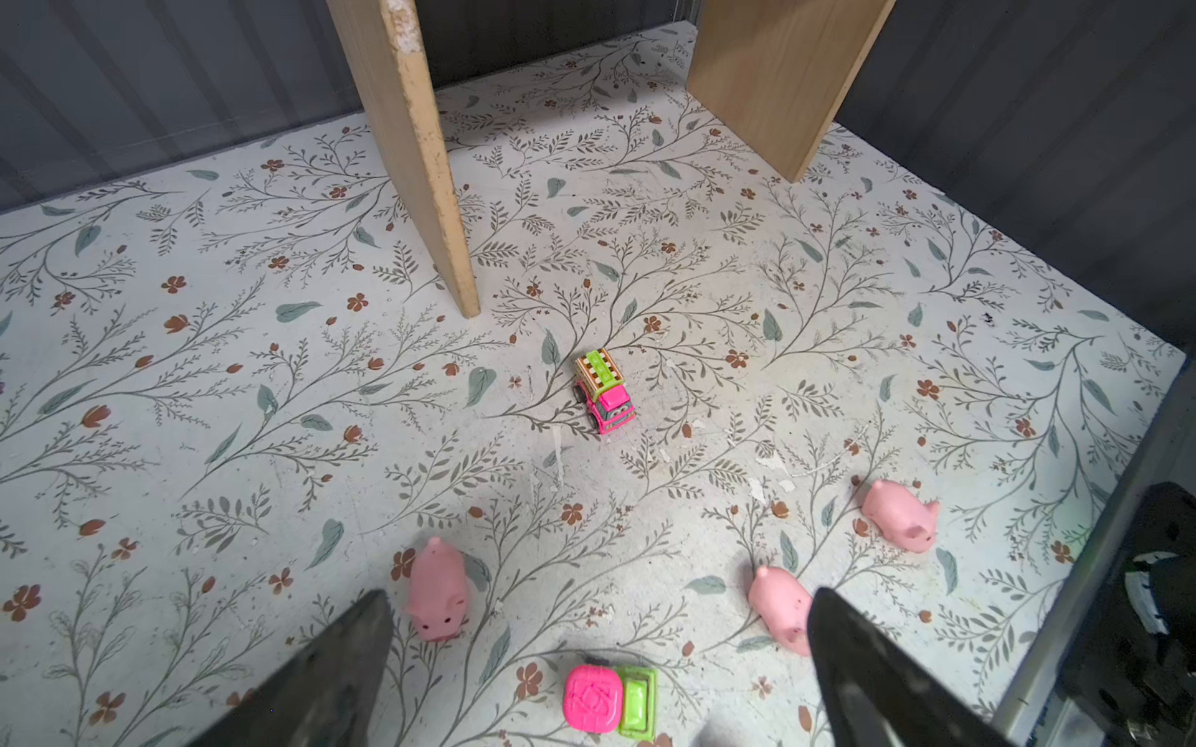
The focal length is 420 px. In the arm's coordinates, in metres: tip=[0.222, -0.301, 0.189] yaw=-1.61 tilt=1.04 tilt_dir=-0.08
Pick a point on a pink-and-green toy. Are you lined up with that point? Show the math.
Pink-and-green toy: at (608, 699)
Where the gripper would land if it went straight down: (571, 645)
Offset right in the image ~ 0.017 m
Offset up in the image ~ -0.022 m
Image right, in the arm's axes = (cos(yaw), sin(yaw)) = (cos(-1.61), sin(-1.61)) = (-0.039, -0.999)
Image up, in the arm's axes = (-sin(yaw), cos(yaw)) = (0.999, -0.039)
Move = offset right * image right + offset up * image up = 0.017 * (-0.039, -0.999) + (-0.022) * (0.999, -0.039) = (-0.023, -0.016) m
Goal = tip + move = (0.222, -0.301) + (-0.023, -0.016) = (0.199, -0.317) m
Length of the move = sqrt((-0.023)**2 + (-0.016)**2) = 0.028 m
Lined up (within 0.02 m)? 0.028 >= 0.02, so no
